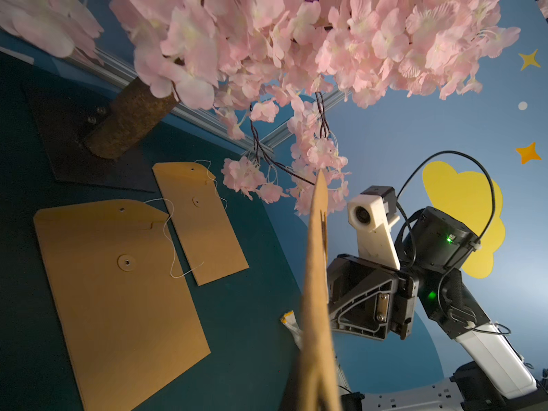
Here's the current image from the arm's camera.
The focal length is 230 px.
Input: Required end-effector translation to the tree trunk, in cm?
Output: 23.1 left / 7.6 up / 28.2 forward
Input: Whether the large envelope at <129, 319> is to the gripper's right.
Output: no
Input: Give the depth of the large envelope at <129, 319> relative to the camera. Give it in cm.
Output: 30.2
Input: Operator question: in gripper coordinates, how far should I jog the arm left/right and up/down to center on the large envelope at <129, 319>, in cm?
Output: 23.6 left / 15.2 down
